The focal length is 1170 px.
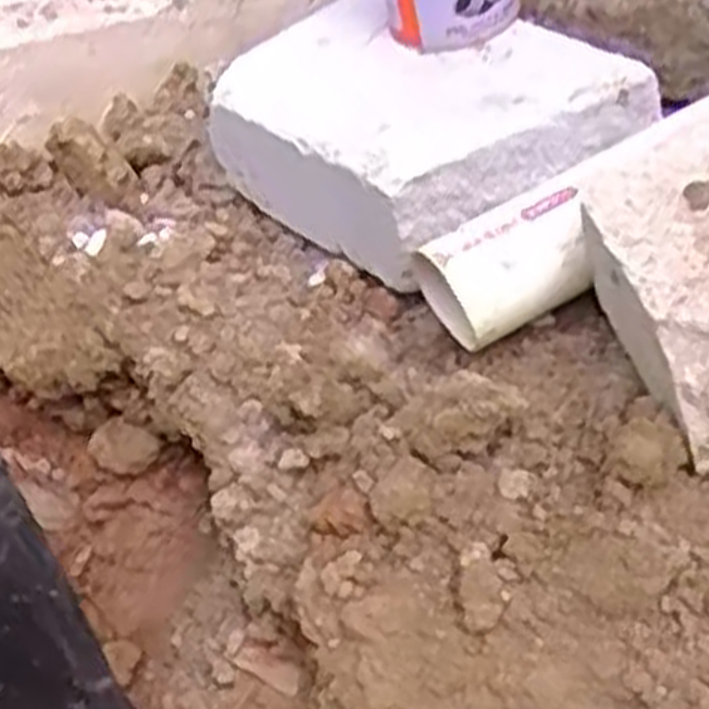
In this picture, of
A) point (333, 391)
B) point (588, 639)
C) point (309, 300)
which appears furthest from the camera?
point (309, 300)

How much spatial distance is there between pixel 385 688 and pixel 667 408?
0.226 meters

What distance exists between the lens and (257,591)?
76.2cm

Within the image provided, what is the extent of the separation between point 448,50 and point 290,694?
442mm

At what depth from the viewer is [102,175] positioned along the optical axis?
922 mm

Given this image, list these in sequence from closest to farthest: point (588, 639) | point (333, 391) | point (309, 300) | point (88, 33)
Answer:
point (588, 639) < point (333, 391) < point (309, 300) < point (88, 33)

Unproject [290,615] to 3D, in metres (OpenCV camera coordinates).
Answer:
(-0.041, 0.167, 0.743)

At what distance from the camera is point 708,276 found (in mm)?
613

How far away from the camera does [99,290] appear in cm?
84.2

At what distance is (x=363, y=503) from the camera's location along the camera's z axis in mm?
696

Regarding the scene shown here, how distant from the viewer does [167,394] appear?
32.30 inches

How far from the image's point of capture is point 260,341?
0.814m

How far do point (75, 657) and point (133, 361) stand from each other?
395 mm

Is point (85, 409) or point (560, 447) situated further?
point (85, 409)

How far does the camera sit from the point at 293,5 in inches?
40.45

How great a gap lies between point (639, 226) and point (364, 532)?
0.237m

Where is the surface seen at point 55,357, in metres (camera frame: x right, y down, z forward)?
(-0.222, 0.002, 0.873)

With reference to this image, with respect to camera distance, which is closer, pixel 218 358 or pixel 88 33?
pixel 218 358

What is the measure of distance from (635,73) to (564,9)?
0.188m

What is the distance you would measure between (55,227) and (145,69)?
16.5 centimetres

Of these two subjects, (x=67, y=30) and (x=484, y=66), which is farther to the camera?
(x=67, y=30)

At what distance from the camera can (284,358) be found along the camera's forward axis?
0.793 meters

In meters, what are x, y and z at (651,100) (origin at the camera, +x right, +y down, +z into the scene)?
(0.190, -0.162, 0.756)
